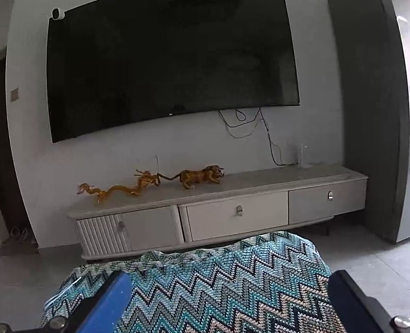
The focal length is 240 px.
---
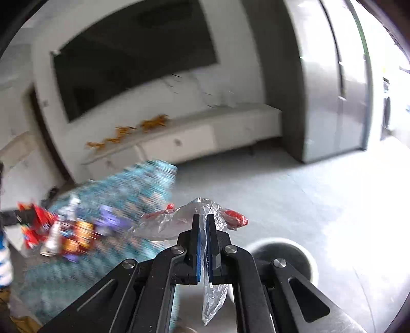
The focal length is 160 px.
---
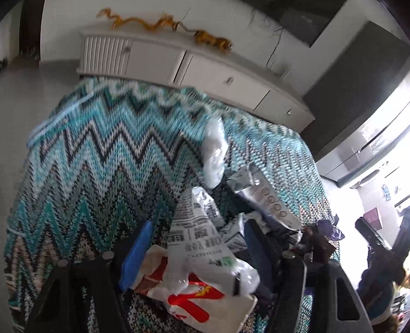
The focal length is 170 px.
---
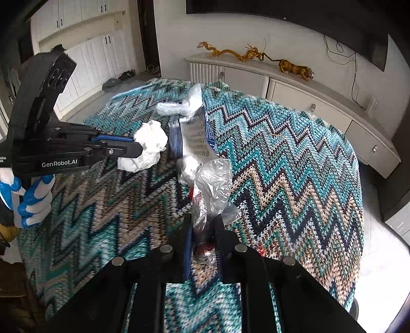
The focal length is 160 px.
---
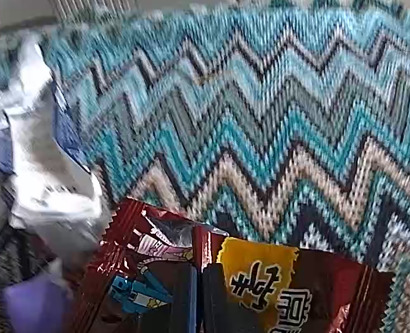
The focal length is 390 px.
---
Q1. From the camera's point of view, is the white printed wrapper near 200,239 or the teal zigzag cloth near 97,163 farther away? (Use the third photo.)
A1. the teal zigzag cloth

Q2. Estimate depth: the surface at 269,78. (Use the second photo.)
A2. 1.09 m

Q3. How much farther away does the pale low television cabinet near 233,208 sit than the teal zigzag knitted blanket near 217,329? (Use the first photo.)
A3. 0.93 m

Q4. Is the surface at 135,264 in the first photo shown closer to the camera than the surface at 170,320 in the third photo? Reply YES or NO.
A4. NO

